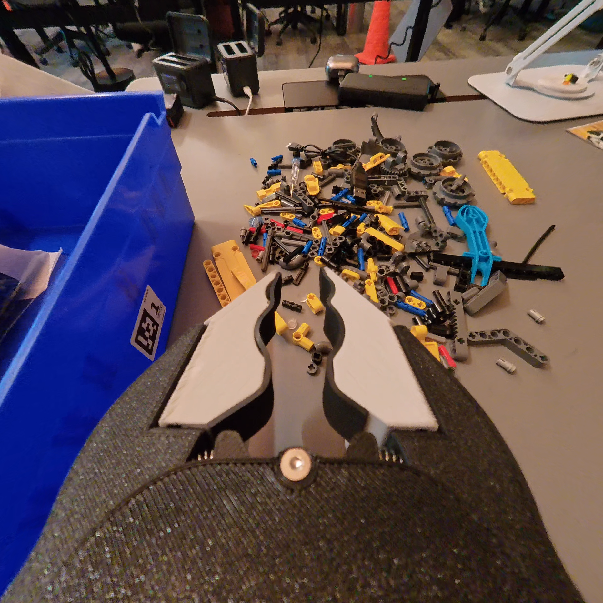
(1) Is the distance from the camera to the surface at (35, 56) smaller than the distance from the camera to the surface at (227, 240)?
Solution: no
(2) Depth to the surface at (533, 302), please. Roughly is fine. Write numbers in words.
Solution: eight inches
(3) Depth estimate for the surface at (333, 269), please. Roughly is fine. Write numbers in words.
Solution: eight inches
